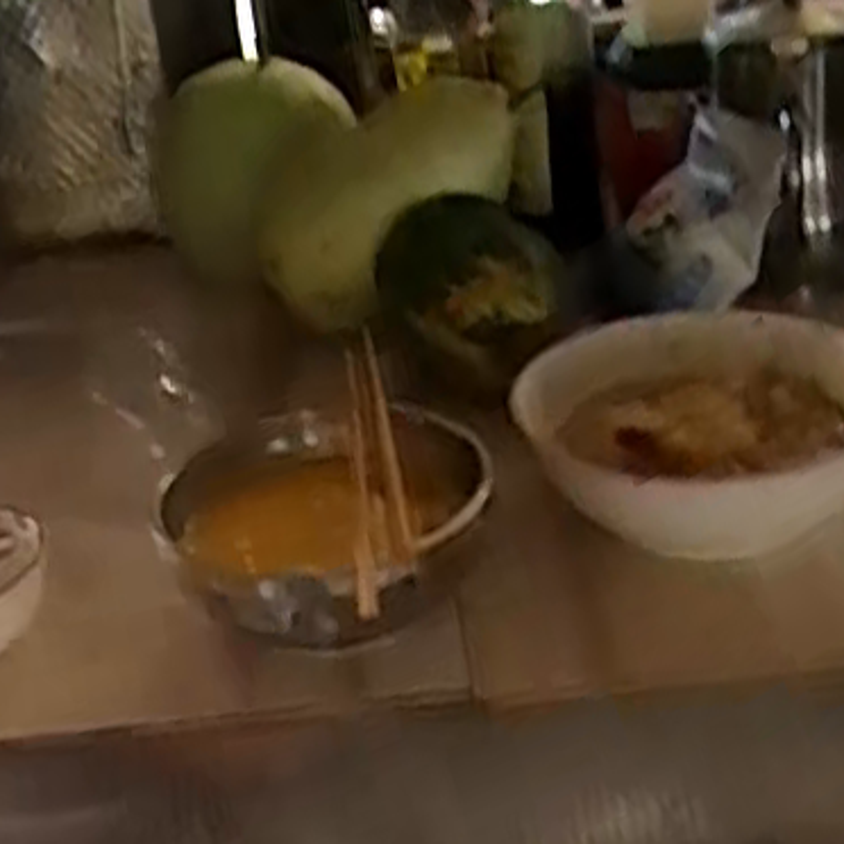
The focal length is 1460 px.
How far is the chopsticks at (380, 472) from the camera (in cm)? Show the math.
Edge pixels: (360, 335), (378, 608)
Actual size ≈ 12.1 cm
Size in pixels = √((378 − 360)² + (608 − 335)²) = 274 px
Distance from the camera = focal length × actual size / size in pixels = 1460 × 12.1 / 274 = 64.5 cm
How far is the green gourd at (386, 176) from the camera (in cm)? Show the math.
Edge pixels: (271, 288), (502, 86)
Actual size ≈ 18.3 cm
Size in pixels = √((502 − 271)² + (288 − 86)²) = 307 px
Distance from the camera = focal length × actual size / size in pixels = 1460 × 18.3 / 307 = 87.0 cm
